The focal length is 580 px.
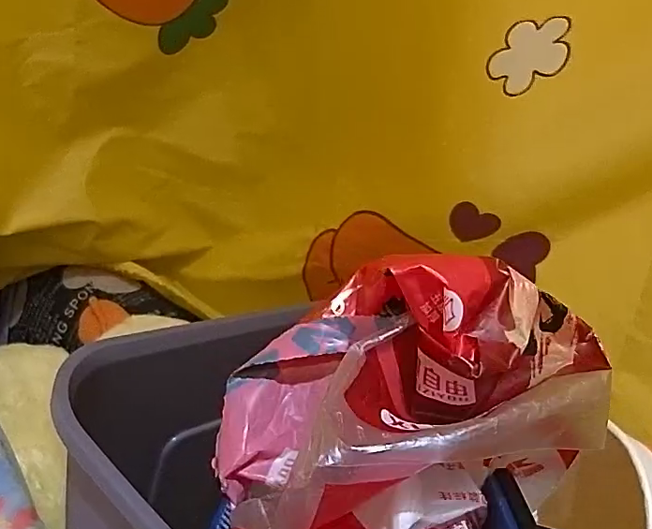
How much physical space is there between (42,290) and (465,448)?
1.547 feet

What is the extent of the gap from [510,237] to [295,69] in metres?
0.229

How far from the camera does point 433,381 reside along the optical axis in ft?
0.307

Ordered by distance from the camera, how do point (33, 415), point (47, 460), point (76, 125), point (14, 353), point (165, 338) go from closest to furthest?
point (165, 338), point (47, 460), point (33, 415), point (14, 353), point (76, 125)

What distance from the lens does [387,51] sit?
17.05 inches

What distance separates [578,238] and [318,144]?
0.225m

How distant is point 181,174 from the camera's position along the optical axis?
1.641 feet

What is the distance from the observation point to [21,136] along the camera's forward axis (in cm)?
38.4

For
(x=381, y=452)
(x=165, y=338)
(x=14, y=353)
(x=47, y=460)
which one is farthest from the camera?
(x=14, y=353)

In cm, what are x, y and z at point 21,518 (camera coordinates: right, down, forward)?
(-13.0, 10.0, 19.6)

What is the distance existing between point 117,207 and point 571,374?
1.441 ft

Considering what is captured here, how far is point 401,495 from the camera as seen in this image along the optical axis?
0.300 ft

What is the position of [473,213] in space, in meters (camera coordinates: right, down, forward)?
(0.103, -0.038, 0.394)

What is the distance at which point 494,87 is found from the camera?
14.93 inches

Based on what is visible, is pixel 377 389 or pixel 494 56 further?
pixel 494 56

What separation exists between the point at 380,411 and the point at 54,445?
0.275 meters

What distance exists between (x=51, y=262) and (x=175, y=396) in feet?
0.919

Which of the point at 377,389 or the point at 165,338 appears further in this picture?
the point at 165,338

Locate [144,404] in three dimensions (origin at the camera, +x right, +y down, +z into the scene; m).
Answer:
(-0.079, 0.058, 0.232)

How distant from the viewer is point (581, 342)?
0.319 feet

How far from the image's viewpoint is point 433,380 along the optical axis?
0.094 metres

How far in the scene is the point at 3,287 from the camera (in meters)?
0.484

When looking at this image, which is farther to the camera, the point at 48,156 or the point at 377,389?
the point at 48,156
